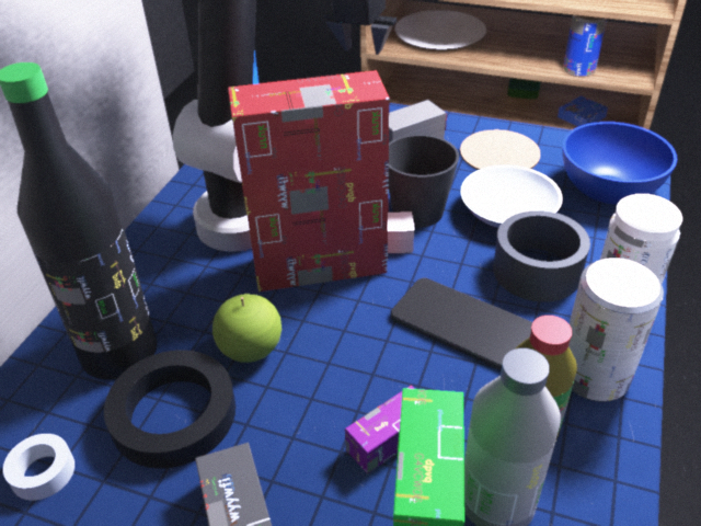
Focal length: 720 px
Query: Of the cube @ (400, 232) and pixel (98, 370), which sits deeper in the scene?
A. the cube @ (400, 232) B. pixel (98, 370)
Result: A
Query: Can you see whether the bottle @ (77, 236) or the coaster @ (500, 150) is farther from the camera?
A. the coaster B. the bottle
Result: A
Query: camera to pixel (564, 32) distance pls
A. 65.4in B. 181.1in C. 108.9in
Result: A
Query: What is the depth separation between pixel (421, 490) and pixel (260, 201), the farther of the two?
A. 11.5in B. 21.7in
Result: A
Query: Estimate the true distance between pixel (564, 32) and the bottle @ (77, 236).
A. 54.9in B. 35.4in
Result: A
